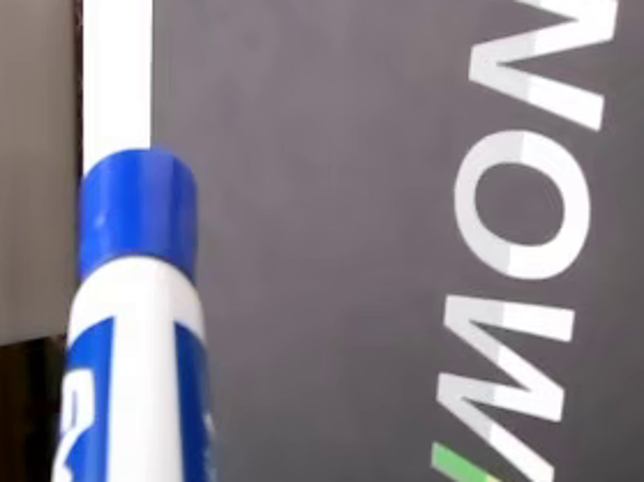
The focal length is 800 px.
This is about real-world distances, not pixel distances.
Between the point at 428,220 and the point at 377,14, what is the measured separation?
0.063 metres

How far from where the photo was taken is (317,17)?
0.865 ft

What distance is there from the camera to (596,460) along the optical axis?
8.41 inches

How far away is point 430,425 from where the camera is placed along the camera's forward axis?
254mm

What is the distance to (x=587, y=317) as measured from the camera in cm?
20.8

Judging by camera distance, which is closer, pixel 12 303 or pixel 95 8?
pixel 95 8

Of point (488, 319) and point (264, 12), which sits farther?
point (264, 12)

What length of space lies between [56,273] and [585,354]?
2.166ft

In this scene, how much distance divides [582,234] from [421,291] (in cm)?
5.5

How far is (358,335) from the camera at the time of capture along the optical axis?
271 mm

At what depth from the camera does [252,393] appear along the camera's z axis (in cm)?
32.3

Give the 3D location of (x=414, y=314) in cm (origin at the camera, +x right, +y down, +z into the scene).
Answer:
(2.7, 2.2, 25.1)

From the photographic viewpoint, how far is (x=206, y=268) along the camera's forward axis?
0.336 metres

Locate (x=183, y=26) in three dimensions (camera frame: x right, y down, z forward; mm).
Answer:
(-56, -90, 325)

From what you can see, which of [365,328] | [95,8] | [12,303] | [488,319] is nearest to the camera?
[488,319]

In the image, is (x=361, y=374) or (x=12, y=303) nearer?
(x=361, y=374)

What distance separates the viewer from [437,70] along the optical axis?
231 mm

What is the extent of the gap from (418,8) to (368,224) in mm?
68

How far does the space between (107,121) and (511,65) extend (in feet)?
0.785

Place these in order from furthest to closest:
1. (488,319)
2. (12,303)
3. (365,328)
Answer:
(12,303), (365,328), (488,319)

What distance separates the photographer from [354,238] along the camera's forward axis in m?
0.266

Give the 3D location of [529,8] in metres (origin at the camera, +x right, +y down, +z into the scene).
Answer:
(0.050, -0.058, 0.207)

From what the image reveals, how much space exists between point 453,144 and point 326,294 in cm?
7.5
